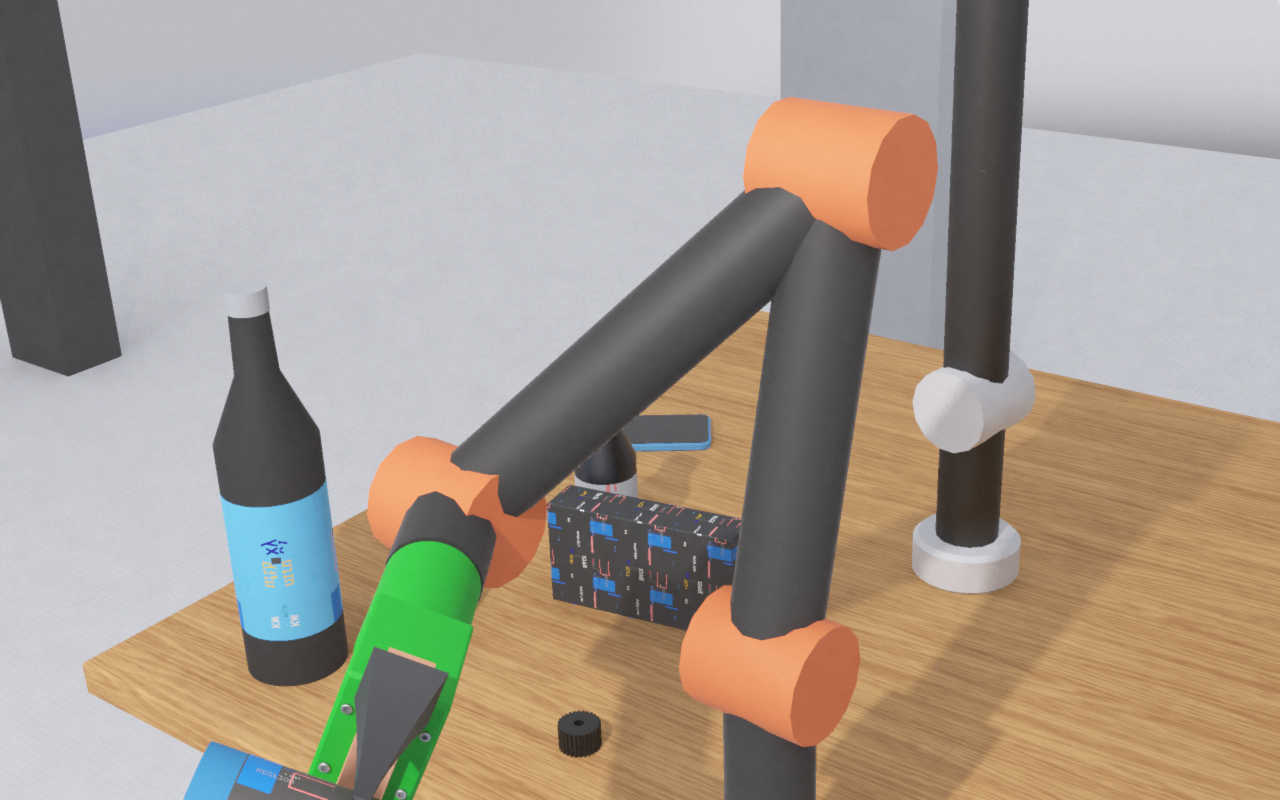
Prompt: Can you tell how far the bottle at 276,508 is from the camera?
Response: 1099 mm

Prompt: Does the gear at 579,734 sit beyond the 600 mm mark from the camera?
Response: Yes

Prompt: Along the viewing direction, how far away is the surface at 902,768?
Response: 1042 mm

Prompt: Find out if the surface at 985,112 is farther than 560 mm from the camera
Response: Yes

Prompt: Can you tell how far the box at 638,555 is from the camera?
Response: 1201 mm

